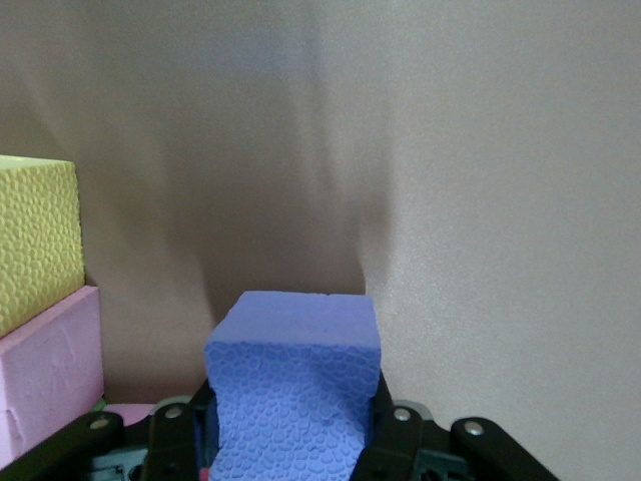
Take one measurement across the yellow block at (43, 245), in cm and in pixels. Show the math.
True size: about 6.2 cm
Edges: (43, 159), (43, 311)
Size in the image = 311 - 159 = 152 px
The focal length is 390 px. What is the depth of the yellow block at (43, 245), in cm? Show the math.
Depth = focal length * true size / size in the image = 390 * 6.2 / 152 = 15.9 cm
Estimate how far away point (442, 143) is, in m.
0.167
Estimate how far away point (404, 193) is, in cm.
17.3
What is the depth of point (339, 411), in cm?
13.1
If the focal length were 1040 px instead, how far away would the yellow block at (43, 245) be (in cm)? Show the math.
Depth = focal length * true size / size in the image = 1040 * 6.2 / 152 = 42.4 cm
